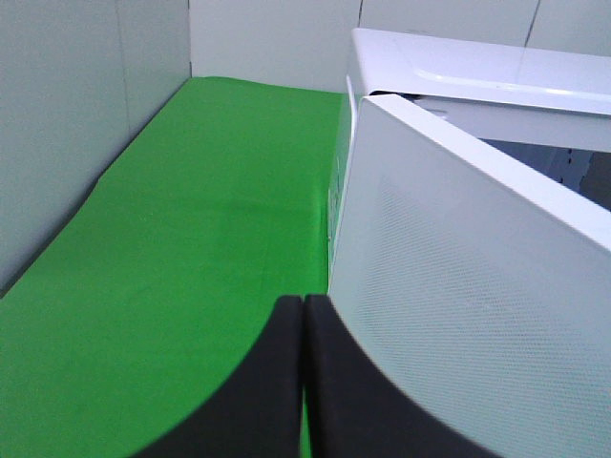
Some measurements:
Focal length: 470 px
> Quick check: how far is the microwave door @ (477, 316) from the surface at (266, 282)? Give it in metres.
I get 0.29 m.
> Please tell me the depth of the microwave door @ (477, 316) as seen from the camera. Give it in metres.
About 0.23 m.
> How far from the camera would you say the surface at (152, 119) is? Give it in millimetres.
It's roughly 798 mm from the lens.
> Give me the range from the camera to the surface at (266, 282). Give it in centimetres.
The surface at (266, 282) sits about 49 cm away.
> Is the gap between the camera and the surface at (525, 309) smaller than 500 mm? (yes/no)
Yes.
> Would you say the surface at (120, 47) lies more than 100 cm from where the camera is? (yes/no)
No.
